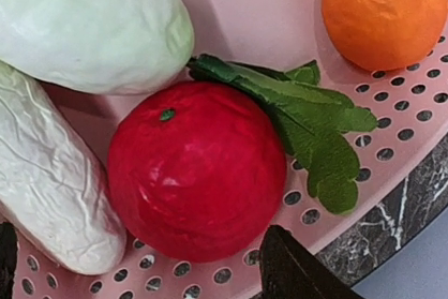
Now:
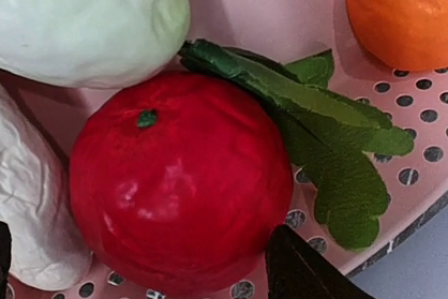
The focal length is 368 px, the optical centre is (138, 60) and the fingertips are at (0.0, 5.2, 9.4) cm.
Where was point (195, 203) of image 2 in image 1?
[208, 169]
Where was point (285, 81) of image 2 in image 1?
[271, 80]
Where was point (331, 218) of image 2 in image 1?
[320, 189]
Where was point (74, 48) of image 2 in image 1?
[113, 61]
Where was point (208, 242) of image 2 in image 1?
[220, 203]
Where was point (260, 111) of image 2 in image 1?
[255, 106]
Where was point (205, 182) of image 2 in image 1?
[214, 154]
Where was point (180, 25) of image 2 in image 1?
[187, 43]
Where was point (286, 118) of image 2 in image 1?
[276, 112]
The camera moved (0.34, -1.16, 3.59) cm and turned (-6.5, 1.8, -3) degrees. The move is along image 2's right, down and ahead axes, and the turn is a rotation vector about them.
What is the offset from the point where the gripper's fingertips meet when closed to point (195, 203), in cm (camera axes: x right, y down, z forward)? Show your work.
Match in image 1: (208, 169)
Lens distortion: significant, but it mostly cancels in the depth
With the camera's turn undone = (208, 169) rotated by (6.5, -1.8, 3) degrees = (190, 128)
Parallax in y = 128 − 203 = -75 px
Pixels from centre = 128 − 60 = 68 px
Depth = (focal length × move down − pixels from centre × move ahead) ÷ parallax = (368 × (-1.16) − 68 × 3.59) ÷ (-75) = (-426.88 − 244.12) ÷ (-75) = -671 ÷ (-75) = 8.9 cm
Right of the camera ≈ 1.5 cm
Down from the camera ≈ 3.7 cm
Offset = (right, down, depth) − fingertips = (1.5, 3.7, 8.9) − (0.0, 5.2, 9.4) = (1.5, -1.5, -0.5) cm
Would the fingertips close on that exact spot? maybe
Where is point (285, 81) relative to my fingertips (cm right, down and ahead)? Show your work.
Match in image 1: (271, 80)
Lens distortion: small
With the camera's turn undone = (271, 80) rotated by (6.5, -1.8, 3) degrees = (258, 45)
Parallax in y = 45 − 81 = -36 px
Pixels from centre = 45 − 60 = -15 px
Depth = (focal length × move down − pixels from centre × move ahead) ÷ parallax = (368 × (-1.16) − (-15) × 3.59) ÷ (-36) = (-426.88 − (-53.85)) ÷ (-36) = -373.03 ÷ (-36) = 10.4 cm
Right of the camera ≈ 4.4 cm
Down from the camera ≈ 0.6 cm
Offset = (right, down, depth) − fingertips = (4.4, 0.6, 10.4) − (0.0, 5.2, 9.4) = (4.4, -4.6, 1.0) cm
Would the fingertips close on that exact spot? no
